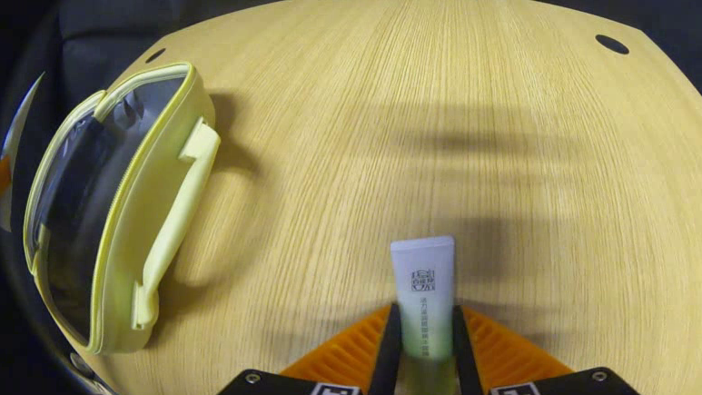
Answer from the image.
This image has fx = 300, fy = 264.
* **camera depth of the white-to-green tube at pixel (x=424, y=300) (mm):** 129
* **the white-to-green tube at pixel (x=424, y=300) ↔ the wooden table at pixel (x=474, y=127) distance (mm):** 144
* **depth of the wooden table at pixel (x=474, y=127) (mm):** 194
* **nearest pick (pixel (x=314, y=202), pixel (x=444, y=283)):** pixel (x=444, y=283)
